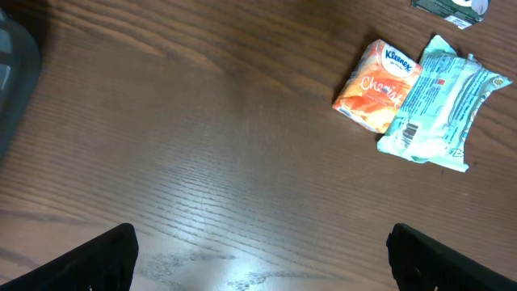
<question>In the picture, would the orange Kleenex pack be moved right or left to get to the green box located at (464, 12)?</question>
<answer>Right.</answer>
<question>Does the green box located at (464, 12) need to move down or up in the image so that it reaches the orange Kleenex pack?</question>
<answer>Down.</answer>
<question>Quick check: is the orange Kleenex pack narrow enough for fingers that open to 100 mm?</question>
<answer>Yep.</answer>
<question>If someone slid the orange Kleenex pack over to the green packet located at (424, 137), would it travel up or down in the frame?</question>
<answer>Down.</answer>
